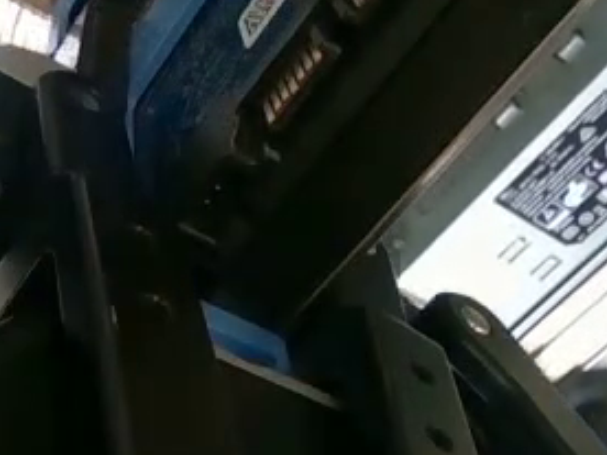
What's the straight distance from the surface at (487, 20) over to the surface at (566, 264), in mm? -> Approximately 337 mm.
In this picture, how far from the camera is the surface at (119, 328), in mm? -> Roughly 80 mm.
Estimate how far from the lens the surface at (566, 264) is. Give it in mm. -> The surface at (566, 264) sits about 419 mm away.
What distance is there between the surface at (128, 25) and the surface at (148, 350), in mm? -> I'd say 84 mm.
